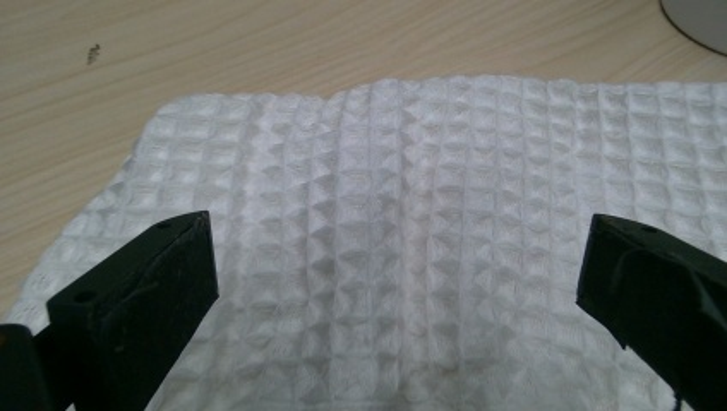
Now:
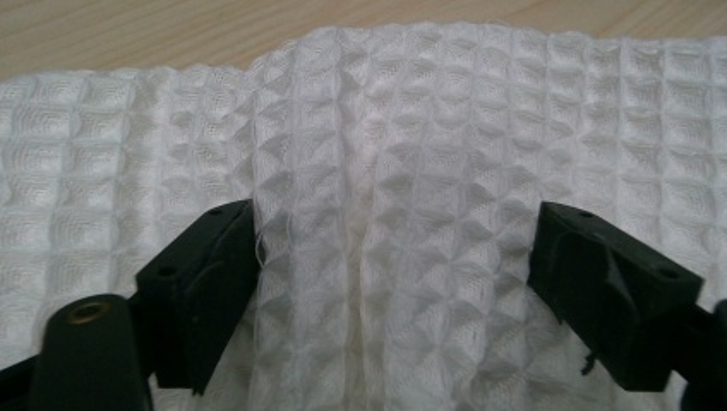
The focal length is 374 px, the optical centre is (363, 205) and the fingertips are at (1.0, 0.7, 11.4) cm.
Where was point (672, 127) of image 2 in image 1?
[637, 145]
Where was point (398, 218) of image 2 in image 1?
[453, 214]
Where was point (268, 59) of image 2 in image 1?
[347, 94]
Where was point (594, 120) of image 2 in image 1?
[583, 141]
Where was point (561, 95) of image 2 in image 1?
[559, 124]
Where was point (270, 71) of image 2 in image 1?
[349, 102]
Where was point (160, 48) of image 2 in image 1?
[276, 80]
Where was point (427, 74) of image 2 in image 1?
[464, 112]
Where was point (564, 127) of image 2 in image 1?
[564, 147]
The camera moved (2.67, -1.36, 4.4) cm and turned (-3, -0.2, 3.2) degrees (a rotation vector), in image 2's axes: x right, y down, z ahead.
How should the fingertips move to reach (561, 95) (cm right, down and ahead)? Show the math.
Match in image 1: (559, 124)
Lens distortion: small
Corrected for the turn = (559, 124) rotated by (3, 0.2, -3.2) degrees = (558, 92)
Shift in x = 558 − 561 = -3 px, too small to triangulate
Depth ≈ 12.6 cm
Right of the camera = (x − centre x) × depth ÷ focal length = (561 − 363) × 12.6 ÷ 374 = 6.7 cm
Down from the camera = (y − centre y) × depth ÷ focal length = (95 − 205) × 12.6 ÷ 374 = -3.7 cm
Offset = (right, down, depth) − fingertips = (6.7, -3.7, 12.6) − (1.0, 0.7, 11.4) = (5.7, -4.4, 1.2) cm
Between the fingers? no
